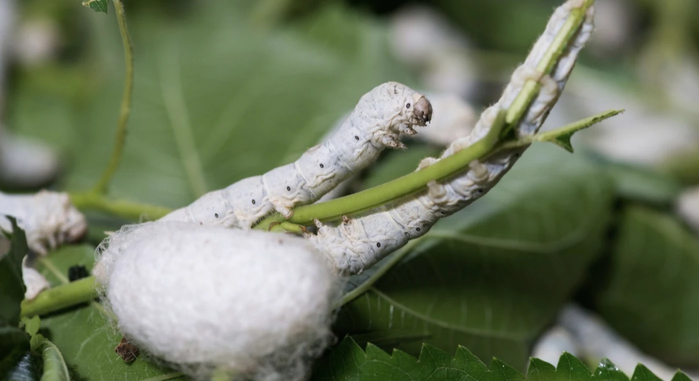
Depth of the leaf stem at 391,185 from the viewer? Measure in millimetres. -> 120 millimetres
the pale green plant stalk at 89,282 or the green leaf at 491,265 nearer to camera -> The pale green plant stalk
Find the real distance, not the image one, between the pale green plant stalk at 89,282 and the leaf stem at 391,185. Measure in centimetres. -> 5 centimetres
